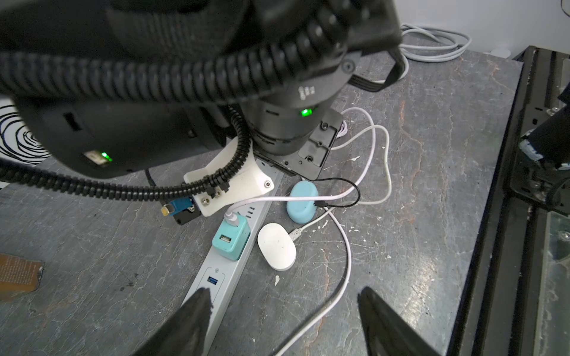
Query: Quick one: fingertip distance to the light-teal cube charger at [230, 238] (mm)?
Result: roughly 133 millimeters
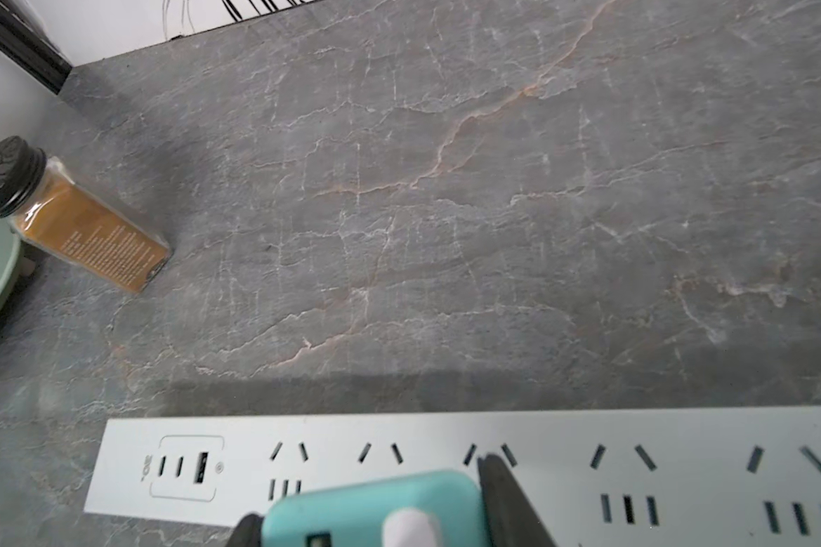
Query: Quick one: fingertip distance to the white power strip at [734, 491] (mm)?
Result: roughly 117 millimeters
